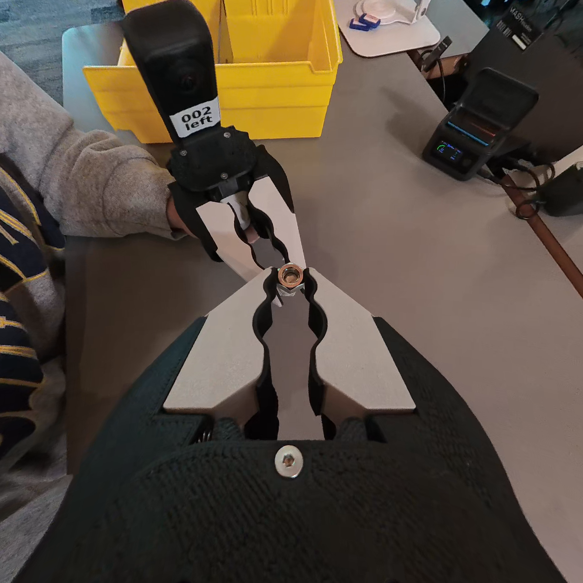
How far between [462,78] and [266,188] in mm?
514

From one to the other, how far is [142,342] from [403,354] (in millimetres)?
280

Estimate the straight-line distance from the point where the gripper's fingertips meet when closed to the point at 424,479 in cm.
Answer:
12.0

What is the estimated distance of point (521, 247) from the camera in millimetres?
310

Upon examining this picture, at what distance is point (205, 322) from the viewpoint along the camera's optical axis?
9.4cm

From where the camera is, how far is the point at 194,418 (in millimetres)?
62

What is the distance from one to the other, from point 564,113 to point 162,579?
0.581 meters

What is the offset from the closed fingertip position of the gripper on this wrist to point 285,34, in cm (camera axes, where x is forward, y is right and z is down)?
(24.0, -0.9, -40.0)

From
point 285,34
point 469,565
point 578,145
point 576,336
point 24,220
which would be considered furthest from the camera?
point 285,34

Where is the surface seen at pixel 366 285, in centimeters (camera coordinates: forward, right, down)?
(29.4, 9.0, -0.7)

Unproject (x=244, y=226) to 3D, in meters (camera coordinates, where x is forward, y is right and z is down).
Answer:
(0.236, -0.045, -0.063)

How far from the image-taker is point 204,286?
0.293m

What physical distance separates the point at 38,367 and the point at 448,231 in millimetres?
472

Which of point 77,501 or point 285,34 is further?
point 285,34

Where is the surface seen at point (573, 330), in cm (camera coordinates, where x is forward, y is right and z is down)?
(27.7, 31.9, 4.4)

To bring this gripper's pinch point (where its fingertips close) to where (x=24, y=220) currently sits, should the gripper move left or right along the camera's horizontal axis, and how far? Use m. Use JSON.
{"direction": "left", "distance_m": 0.269}

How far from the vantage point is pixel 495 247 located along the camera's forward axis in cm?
31.1

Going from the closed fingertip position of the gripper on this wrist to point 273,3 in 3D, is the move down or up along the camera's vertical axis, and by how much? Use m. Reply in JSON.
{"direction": "up", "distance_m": 0.414}

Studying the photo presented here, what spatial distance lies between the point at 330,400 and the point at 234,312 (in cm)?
5.0

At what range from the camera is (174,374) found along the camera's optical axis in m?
0.073

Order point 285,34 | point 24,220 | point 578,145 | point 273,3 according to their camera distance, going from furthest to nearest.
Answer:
point 285,34 > point 273,3 > point 578,145 > point 24,220

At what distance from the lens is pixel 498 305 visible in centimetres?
28.6

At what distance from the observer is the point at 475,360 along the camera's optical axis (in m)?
0.266

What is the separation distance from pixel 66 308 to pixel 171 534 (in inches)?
13.42

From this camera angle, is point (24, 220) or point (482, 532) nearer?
point (482, 532)

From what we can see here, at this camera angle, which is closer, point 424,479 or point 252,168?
point 424,479

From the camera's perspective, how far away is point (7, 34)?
5.067ft
